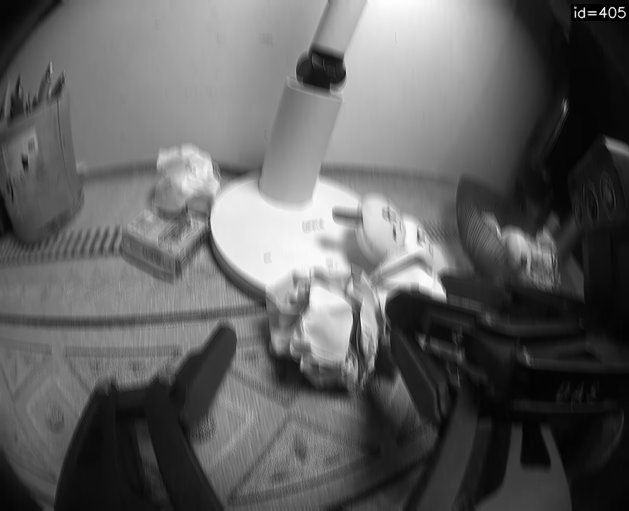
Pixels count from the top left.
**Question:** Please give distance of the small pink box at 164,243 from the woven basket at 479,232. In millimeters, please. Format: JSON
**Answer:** {"result_mm": 268}

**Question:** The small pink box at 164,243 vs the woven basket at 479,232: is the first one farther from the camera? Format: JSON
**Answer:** {"result": false}

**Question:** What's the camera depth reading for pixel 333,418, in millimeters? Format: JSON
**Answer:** {"result_mm": 114}

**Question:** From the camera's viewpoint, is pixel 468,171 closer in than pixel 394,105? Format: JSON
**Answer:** {"result": false}

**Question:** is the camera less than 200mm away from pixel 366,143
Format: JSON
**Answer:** {"result": false}

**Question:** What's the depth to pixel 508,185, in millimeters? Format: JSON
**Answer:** {"result_mm": 408}

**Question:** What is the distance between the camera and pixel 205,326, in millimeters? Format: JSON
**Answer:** {"result_mm": 130}

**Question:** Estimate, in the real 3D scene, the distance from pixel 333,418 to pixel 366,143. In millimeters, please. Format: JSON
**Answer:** {"result_mm": 283}

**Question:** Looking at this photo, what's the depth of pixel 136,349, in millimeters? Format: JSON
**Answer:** {"result_mm": 105}

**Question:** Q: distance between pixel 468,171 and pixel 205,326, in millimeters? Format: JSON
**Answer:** {"result_mm": 460}

